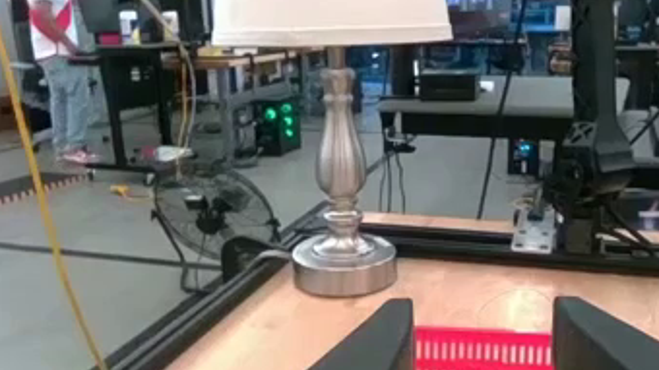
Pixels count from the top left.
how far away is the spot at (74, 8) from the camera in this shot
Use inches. Roughly 179.7 in.
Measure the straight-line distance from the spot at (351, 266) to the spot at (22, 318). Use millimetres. Roughly 2365 mm.
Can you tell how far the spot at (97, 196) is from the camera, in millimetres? Roughly 4614 mm.
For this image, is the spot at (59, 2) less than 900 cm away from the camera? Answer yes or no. Yes.
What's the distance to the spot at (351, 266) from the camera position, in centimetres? Roughly 83.4 cm.
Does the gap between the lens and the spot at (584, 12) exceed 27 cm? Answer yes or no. Yes.
